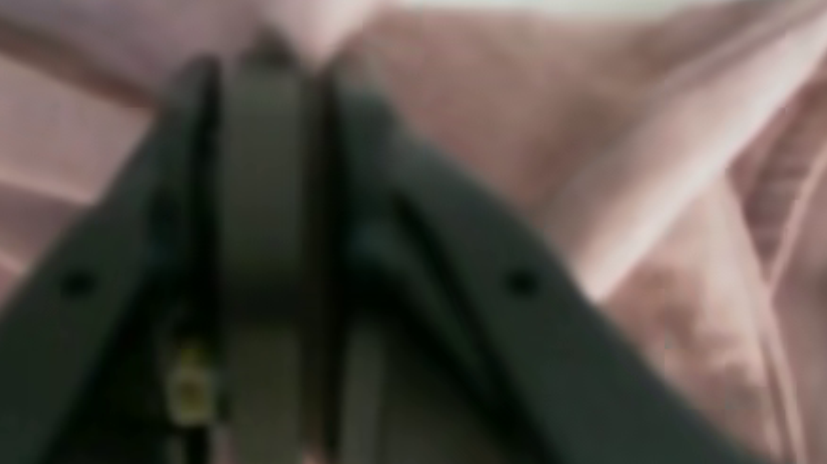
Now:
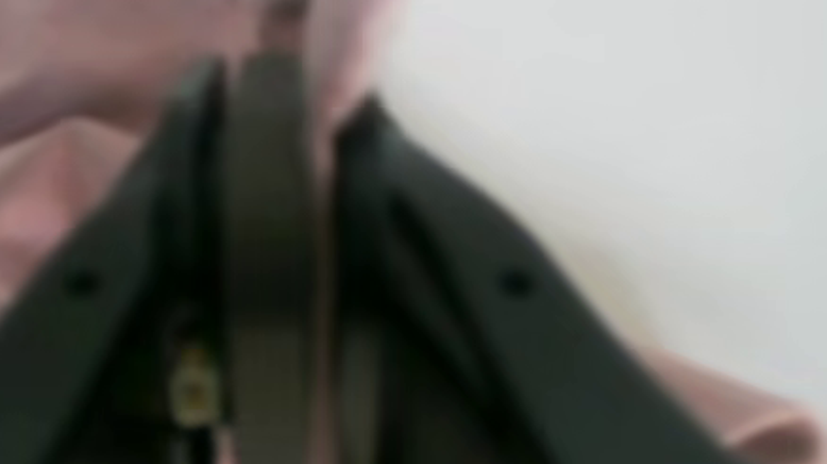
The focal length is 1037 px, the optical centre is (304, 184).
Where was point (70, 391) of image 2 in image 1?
on the gripper
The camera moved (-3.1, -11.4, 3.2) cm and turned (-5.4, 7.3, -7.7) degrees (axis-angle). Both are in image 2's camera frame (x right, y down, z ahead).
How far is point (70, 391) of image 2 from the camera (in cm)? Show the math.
Match in image 1: it moves with the camera, so can't triangulate
Depth by eye ≈ 7.2 cm
